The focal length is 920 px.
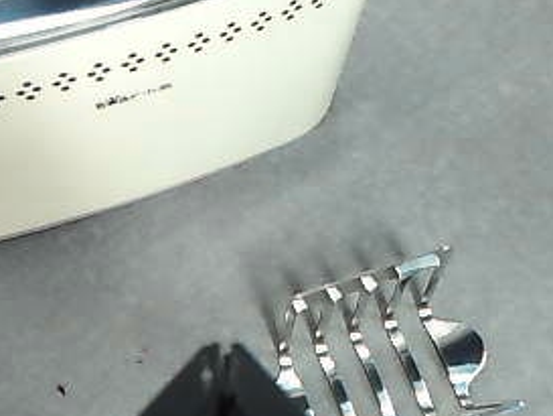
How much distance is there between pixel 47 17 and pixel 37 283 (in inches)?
7.27

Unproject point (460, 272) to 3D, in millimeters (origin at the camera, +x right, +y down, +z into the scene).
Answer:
(94, 33, 481)

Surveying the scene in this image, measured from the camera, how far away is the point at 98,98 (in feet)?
1.140

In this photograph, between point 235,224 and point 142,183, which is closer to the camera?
point 142,183

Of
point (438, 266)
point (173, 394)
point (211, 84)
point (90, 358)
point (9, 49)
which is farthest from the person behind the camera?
point (438, 266)

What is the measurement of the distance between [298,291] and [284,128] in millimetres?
82

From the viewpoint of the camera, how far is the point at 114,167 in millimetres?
410

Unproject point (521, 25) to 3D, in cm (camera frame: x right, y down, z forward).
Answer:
(14.3, -10.7, 54.8)

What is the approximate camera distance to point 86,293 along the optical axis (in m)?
0.451

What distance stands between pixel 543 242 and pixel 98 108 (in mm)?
257

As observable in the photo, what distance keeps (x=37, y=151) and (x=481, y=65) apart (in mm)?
277

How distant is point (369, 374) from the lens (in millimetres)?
451

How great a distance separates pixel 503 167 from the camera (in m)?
0.508

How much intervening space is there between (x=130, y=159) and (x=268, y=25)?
0.312 ft

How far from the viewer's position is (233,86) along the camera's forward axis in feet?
1.273

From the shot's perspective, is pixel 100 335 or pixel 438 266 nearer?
pixel 100 335

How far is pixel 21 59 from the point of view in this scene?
0.306 metres

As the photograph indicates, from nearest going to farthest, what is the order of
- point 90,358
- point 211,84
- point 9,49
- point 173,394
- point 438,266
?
point 173,394 < point 9,49 < point 211,84 < point 90,358 < point 438,266

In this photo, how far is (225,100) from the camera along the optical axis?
0.396m

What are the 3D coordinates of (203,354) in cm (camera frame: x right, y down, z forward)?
(-1.0, 2.0, 12.5)

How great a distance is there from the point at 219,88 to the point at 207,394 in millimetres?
282

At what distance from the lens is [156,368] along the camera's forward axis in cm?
44.0

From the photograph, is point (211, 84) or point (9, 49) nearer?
point (9, 49)
